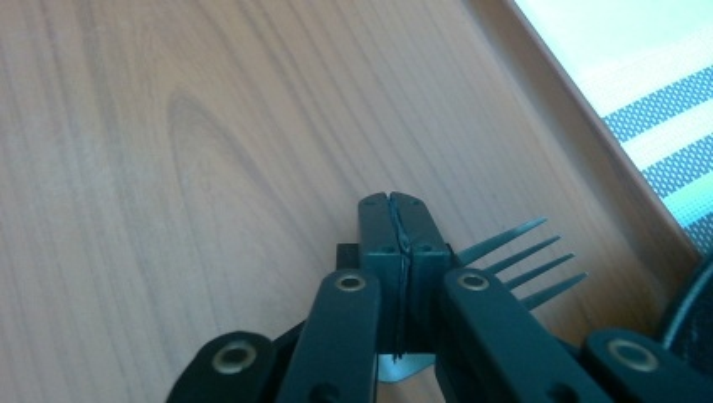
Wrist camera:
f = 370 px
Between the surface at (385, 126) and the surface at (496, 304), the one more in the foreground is the surface at (496, 304).
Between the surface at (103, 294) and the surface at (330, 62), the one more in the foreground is the surface at (103, 294).
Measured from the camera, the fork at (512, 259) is 114 mm away.
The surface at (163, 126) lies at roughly 122 mm from the camera.
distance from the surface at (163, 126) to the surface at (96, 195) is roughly 30 mm
